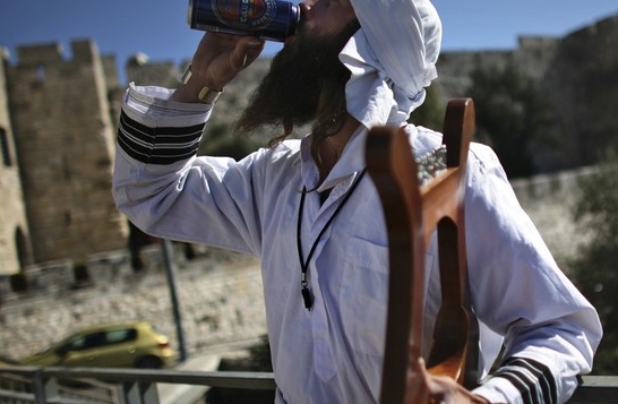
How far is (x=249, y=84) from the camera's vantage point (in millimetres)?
19077

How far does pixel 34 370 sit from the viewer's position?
279cm

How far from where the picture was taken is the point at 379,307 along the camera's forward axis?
1164mm

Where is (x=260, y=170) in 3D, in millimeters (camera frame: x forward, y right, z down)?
(1663, -119, -80)

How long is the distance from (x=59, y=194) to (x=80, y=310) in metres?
5.99

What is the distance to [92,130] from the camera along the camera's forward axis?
17.4 meters

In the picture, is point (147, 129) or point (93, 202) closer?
point (147, 129)

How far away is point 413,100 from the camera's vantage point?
1.39m

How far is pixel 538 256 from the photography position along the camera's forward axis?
3.52ft

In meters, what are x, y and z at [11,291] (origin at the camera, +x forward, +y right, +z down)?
(11.95, -5.16, 1.57)

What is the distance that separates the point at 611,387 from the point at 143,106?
4.06 ft

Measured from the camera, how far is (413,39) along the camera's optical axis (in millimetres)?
1299

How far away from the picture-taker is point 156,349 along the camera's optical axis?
34.8 feet

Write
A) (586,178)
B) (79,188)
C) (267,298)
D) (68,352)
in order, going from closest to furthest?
(267,298) → (68,352) → (586,178) → (79,188)

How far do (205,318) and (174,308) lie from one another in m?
2.04

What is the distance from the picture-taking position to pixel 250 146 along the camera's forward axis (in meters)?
16.2

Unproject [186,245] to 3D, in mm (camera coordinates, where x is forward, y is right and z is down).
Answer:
(13231, -2418, 861)

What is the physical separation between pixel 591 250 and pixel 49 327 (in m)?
9.77

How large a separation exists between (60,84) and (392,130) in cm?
1812

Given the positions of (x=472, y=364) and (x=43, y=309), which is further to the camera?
(x=43, y=309)

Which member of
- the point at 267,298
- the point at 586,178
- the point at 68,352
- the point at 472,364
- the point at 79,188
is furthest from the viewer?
the point at 79,188

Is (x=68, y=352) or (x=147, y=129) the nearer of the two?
(x=147, y=129)

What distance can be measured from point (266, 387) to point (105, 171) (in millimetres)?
16555
